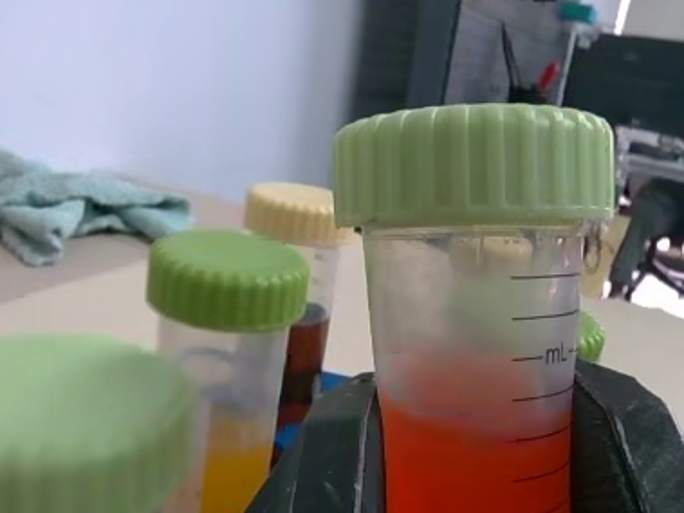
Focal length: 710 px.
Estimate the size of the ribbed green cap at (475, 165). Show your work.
Real size ≈ 3.2 cm
Edge pixels: (334, 168), (612, 163)
Apparent size = √((612 - 334)² + (168 - 163)²) = 278 px
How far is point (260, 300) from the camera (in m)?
0.149
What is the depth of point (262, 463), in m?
0.173
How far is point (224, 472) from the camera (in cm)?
16.7
